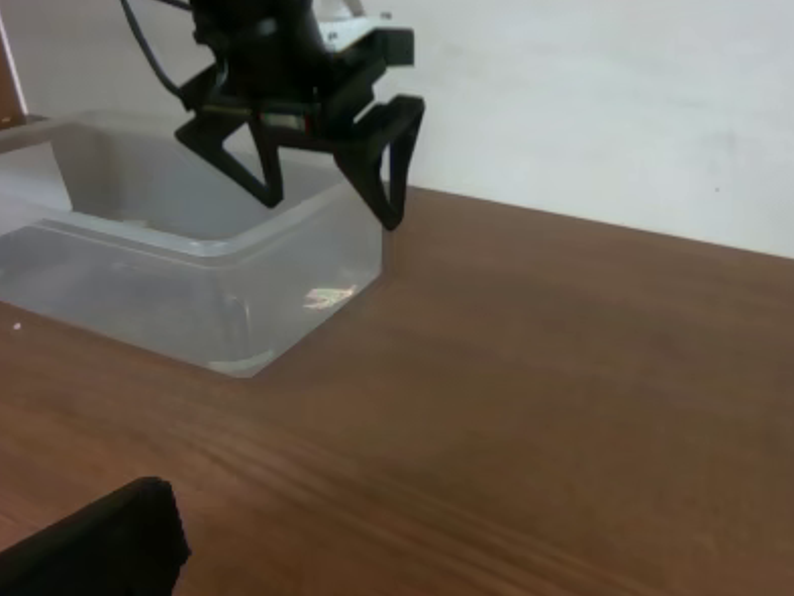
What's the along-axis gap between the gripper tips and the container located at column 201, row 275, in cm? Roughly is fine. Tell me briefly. About 27 cm along the axis.
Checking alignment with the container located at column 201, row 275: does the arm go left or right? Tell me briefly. I'm going with left.
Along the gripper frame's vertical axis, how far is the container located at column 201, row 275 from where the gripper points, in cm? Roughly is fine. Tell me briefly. Go 9 cm down.
